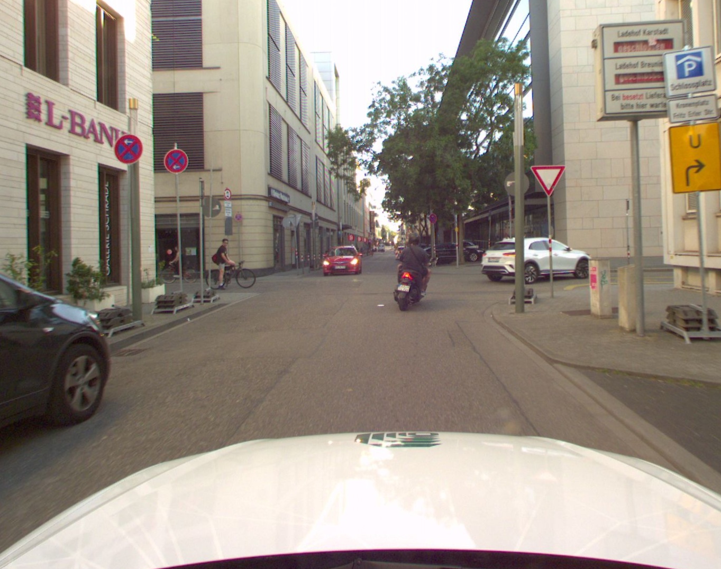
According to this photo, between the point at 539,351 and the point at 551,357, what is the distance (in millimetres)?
571

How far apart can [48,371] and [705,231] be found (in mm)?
11876

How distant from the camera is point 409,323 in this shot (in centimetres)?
933

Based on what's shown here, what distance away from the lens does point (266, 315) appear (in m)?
11.3

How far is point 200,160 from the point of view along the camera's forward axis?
1070 inches

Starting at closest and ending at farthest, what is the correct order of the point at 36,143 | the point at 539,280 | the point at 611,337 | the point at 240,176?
the point at 611,337 < the point at 36,143 < the point at 539,280 < the point at 240,176

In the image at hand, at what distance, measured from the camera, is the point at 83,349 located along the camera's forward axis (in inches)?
190

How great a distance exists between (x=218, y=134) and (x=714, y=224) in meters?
23.3

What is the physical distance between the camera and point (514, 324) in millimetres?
8921

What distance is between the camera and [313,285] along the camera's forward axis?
18.6 metres

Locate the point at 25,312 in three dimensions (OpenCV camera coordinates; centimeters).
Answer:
(-259, 20, 419)

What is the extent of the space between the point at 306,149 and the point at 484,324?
3460cm

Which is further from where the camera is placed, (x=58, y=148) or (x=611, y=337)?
(x=58, y=148)

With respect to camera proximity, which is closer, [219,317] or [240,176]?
[219,317]

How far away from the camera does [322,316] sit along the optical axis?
34.5 feet

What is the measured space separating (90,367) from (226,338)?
366 cm

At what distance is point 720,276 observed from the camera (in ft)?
34.8

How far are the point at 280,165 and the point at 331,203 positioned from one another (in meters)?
28.4

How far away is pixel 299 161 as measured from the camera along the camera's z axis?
38.3m

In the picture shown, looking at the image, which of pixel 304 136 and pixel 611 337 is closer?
pixel 611 337

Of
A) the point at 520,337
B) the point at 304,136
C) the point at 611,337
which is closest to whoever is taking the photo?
the point at 611,337

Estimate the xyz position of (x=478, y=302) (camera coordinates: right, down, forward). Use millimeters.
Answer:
(2894, 422, 12367)

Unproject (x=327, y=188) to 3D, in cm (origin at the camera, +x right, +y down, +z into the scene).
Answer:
(-337, -1010, 5416)
